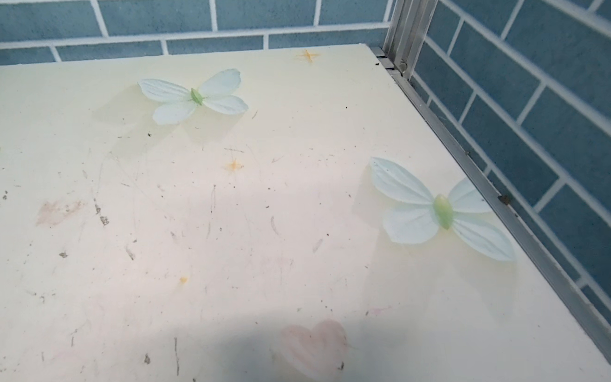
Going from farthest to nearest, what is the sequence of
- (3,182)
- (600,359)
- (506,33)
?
(506,33) → (3,182) → (600,359)

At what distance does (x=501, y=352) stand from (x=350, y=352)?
82 millimetres

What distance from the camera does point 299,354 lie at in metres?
0.158

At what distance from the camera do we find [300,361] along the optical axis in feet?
0.512

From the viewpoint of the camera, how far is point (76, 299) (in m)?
0.160

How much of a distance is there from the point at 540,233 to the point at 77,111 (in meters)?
0.430

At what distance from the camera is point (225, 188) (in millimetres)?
233

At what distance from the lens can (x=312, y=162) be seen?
0.264 m

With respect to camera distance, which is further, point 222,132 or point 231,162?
point 222,132

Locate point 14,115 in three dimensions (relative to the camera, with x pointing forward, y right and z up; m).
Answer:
(0.266, -0.267, 0.066)

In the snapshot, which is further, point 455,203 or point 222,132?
point 222,132

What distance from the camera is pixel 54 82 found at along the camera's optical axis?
0.308 meters

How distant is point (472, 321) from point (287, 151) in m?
0.172

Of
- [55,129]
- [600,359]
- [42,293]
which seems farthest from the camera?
[55,129]

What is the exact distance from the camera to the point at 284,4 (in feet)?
1.322

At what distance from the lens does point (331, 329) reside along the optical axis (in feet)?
0.558

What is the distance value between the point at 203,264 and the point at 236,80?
0.709 ft

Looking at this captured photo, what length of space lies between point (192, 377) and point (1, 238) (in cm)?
15.9

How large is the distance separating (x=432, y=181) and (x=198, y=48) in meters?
0.313

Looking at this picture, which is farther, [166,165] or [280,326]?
[166,165]

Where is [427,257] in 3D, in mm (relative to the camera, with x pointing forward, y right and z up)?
(213, 78, -42)

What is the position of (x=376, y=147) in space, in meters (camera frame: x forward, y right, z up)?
(0.287, 0.059, 0.033)

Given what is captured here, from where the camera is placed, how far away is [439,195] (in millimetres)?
254
